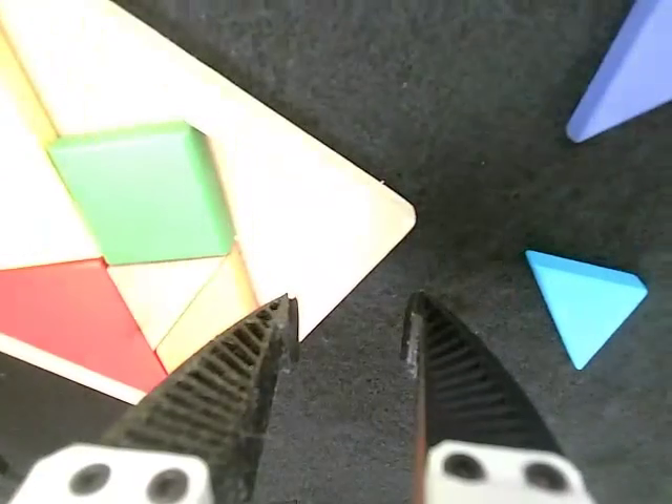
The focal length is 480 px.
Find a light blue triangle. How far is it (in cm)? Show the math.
Location: (583, 299)
Endpoints: (549, 311), (634, 275)
Span in pixels = √((634 - 549)² + (311 - 275)²) = 92 px
True span ≈ 2.6 cm
Distance from the camera = focal length × true span / span in pixels = 480 × 2.6 / 92 = 13.6 cm
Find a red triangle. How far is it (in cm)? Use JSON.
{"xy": [63, 316], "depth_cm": 15.2}
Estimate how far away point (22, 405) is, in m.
0.186
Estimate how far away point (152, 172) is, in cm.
11.8
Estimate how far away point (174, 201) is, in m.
0.123
